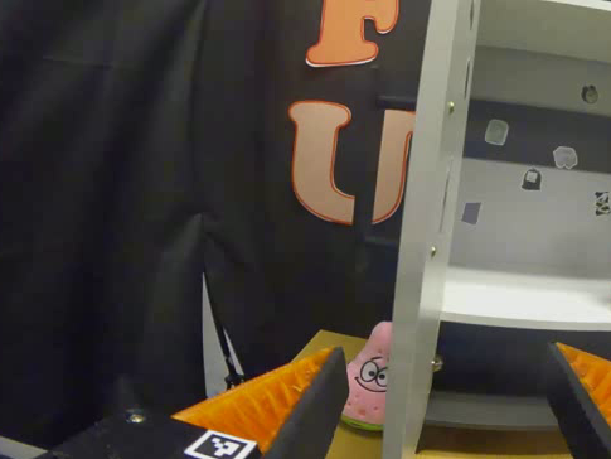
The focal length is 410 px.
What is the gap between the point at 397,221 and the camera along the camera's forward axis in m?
0.887

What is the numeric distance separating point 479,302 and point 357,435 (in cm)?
35.6

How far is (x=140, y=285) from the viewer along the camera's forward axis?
0.904 metres

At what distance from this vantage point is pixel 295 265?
1.030 metres

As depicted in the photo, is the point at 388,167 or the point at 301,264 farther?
the point at 301,264

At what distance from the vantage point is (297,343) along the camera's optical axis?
1.113m

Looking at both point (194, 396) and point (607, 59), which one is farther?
point (194, 396)

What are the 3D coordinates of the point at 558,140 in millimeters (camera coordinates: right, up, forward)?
(447, 173, 597)

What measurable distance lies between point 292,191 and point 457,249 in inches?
17.00

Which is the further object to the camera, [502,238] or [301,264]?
[301,264]

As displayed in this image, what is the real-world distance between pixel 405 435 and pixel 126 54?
869 millimetres

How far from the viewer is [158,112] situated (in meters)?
0.859

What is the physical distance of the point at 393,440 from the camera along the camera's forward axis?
25.5 cm

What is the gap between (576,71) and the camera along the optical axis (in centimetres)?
55.4

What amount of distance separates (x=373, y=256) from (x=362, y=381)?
39.7cm

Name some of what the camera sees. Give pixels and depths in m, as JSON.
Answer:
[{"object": "small pink star toy", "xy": [368, 376], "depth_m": 0.604}]

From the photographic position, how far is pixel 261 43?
919 millimetres

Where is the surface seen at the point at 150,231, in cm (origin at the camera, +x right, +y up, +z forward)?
(-36.9, -2.0, 90.6)
